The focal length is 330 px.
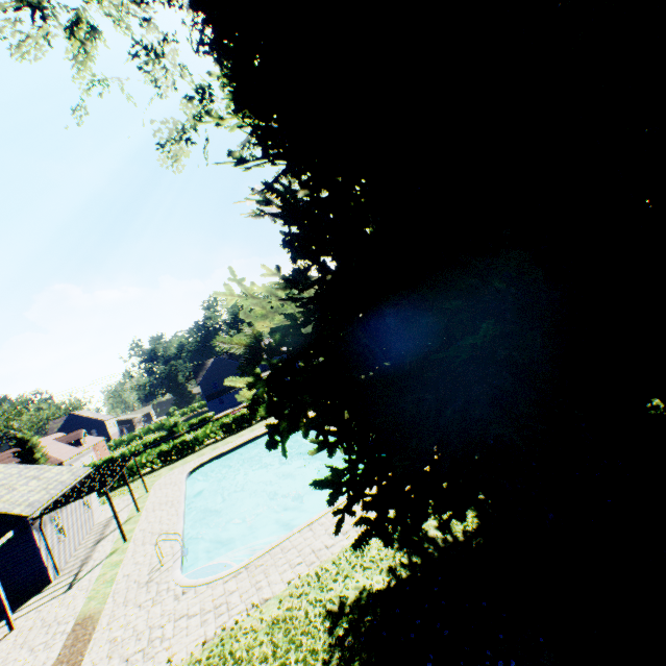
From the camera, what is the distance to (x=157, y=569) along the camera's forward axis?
13238mm

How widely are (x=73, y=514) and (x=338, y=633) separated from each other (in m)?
21.3

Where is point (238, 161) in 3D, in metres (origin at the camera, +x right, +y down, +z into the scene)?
(-2.10, -3.83, 7.45)

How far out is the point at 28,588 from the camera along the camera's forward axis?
1560 cm

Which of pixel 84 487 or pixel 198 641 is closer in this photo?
pixel 198 641

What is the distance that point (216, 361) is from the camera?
72.4 metres

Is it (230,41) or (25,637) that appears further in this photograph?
(25,637)

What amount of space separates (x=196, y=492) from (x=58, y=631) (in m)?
16.0

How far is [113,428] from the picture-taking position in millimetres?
79214

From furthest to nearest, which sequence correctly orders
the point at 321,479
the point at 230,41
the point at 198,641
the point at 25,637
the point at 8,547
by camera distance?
the point at 8,547
the point at 25,637
the point at 198,641
the point at 230,41
the point at 321,479

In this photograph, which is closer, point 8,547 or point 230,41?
point 230,41

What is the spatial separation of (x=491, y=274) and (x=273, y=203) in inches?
232

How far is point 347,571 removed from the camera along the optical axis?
9063 mm

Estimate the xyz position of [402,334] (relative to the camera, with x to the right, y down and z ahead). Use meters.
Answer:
(1.18, 0.02, 5.59)

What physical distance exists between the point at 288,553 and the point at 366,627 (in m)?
4.43

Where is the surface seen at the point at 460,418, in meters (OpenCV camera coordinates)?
(1.83, 1.23, 4.77)

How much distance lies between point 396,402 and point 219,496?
27.0 metres

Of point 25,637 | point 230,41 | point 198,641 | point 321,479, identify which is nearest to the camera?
point 321,479

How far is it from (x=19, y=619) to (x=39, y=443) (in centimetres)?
4032

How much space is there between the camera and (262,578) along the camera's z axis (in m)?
10.2

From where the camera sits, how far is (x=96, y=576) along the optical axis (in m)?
14.7

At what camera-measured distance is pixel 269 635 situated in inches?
314

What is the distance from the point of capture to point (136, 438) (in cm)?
7427
